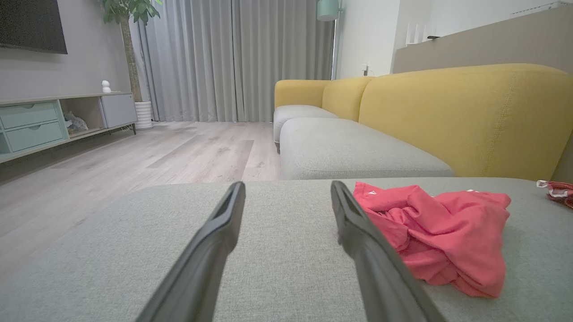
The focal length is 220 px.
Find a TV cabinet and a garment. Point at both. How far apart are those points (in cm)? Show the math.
TV cabinet: pixel (54, 121), depth ≈ 157.2 cm
Garment: pixel (442, 236), depth ≈ 21.8 cm
Difference across the image ≈ 196.9 cm
Depth difference = 157.2 − 21.8 = 135.4 cm
Straight-line distance = √(difference across the image² + depth difference²) = √(196.9² + 135.4²) = 239.0 cm
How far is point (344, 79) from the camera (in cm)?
213.9
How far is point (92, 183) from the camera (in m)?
1.328
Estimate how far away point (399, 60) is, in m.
1.687
